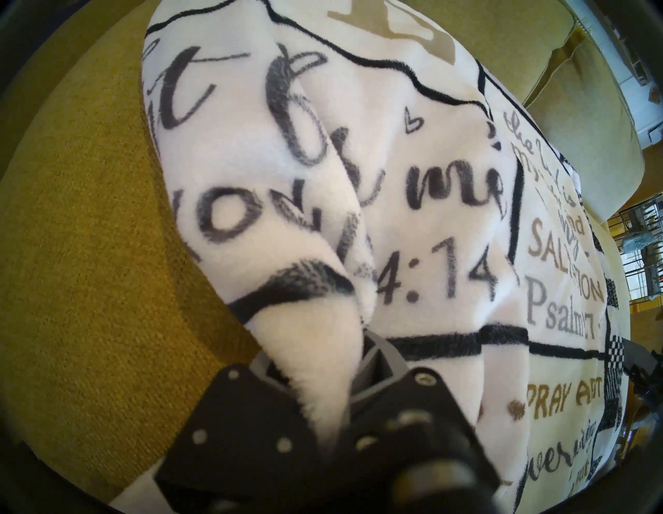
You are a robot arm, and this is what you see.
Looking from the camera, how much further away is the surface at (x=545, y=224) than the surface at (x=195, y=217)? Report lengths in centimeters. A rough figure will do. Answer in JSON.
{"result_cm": 11}
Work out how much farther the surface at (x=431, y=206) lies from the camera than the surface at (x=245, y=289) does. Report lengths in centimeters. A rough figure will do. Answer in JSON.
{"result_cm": 5}
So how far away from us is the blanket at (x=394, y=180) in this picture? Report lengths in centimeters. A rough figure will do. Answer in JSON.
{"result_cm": 13}
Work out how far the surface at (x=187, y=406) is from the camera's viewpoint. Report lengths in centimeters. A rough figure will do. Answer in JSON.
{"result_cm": 10}
